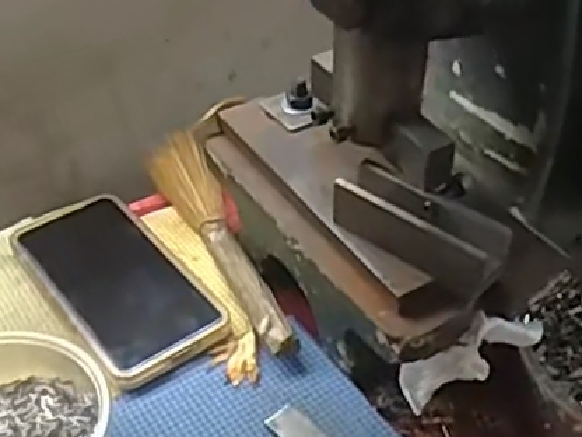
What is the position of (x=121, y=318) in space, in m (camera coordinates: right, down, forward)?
(-0.100, 0.059, 0.472)

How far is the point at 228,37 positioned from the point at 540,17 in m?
0.364

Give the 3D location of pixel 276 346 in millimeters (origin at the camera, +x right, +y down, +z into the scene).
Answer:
(-8, 72, 445)

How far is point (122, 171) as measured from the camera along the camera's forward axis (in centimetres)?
72.6

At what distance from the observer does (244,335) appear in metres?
0.471

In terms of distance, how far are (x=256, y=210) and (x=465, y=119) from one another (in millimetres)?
143

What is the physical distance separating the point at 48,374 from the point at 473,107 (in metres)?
0.291

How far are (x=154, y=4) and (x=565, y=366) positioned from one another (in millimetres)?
468

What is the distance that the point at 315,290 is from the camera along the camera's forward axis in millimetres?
444

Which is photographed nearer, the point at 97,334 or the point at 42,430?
the point at 42,430

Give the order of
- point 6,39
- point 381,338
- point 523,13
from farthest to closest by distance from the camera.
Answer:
point 6,39 → point 523,13 → point 381,338

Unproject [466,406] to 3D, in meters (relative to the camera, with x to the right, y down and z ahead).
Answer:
(0.096, 0.103, 0.430)

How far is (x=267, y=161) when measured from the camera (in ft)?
1.577

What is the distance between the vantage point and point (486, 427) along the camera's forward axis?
425 millimetres

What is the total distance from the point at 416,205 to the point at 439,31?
0.302 ft

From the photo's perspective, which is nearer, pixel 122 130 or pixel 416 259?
pixel 416 259

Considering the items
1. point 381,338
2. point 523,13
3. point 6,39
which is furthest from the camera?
point 6,39

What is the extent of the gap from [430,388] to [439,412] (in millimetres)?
14

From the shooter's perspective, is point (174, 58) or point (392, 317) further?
point (174, 58)

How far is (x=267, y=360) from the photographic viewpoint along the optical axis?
45.5 cm

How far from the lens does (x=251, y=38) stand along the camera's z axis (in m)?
0.737

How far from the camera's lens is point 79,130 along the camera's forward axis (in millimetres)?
713

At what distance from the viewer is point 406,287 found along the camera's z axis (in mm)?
393
